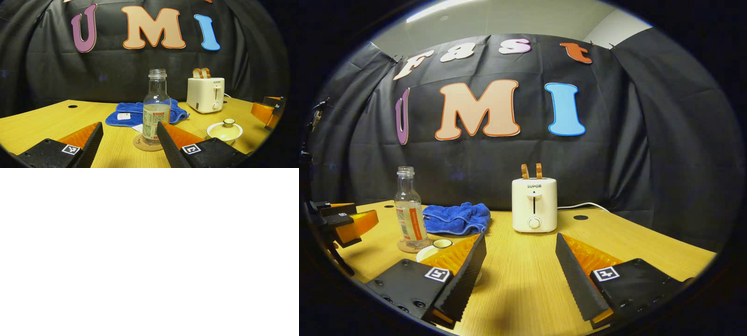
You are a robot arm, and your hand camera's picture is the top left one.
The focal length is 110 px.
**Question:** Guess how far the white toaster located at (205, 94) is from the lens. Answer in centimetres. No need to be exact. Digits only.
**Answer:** 38

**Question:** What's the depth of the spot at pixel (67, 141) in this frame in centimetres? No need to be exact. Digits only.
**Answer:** 7

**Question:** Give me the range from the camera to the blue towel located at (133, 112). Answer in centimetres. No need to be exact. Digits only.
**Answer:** 40

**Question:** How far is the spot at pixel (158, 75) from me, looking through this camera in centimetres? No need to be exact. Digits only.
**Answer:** 21

